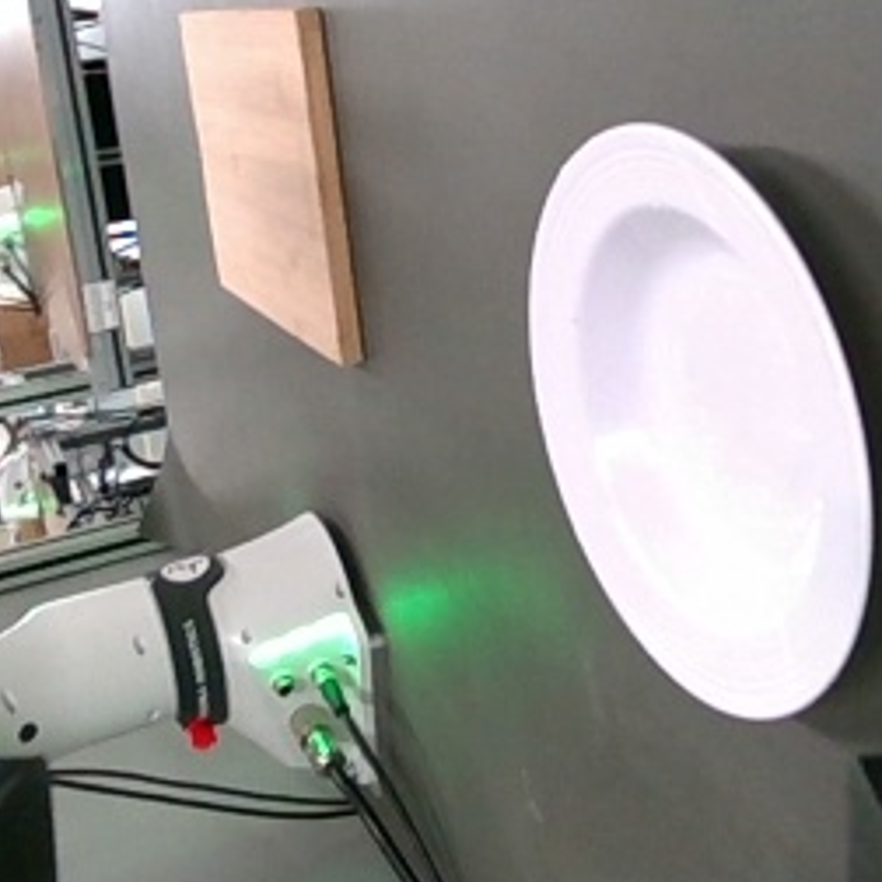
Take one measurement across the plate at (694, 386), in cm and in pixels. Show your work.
Actual size ≈ 21.3 cm
Opposite edges: (614, 132), (788, 712)
Size in the image = √((788 − 614)² + (712 − 132)²) = 606 px
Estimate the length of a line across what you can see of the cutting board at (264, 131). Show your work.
Actual size ≈ 23.5 cm
Opposite edges: (250, 11), (289, 331)
Size in the image = √((289 − 250)² + (331 − 11)²) = 322 px
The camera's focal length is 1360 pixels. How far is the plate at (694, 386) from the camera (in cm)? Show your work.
Depth = focal length × actual size ÷ size in the image = 1360 × 21.3 ÷ 606 = 47.8 cm
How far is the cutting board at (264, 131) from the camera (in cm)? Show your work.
Depth = focal length × actual size ÷ size in the image = 1360 × 23.5 ÷ 322 = 99.3 cm
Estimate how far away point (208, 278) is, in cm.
130.8
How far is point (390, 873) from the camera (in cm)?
103.4
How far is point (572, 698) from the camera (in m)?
0.72
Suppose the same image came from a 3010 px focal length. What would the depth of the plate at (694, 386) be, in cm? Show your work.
Depth = focal length × actual size ÷ size in the image = 3010 × 21.3 ÷ 606 = 105.8 cm
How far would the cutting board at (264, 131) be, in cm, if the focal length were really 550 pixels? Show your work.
Depth = focal length × actual size ÷ size in the image = 550 × 23.5 ÷ 322 = 40.1 cm
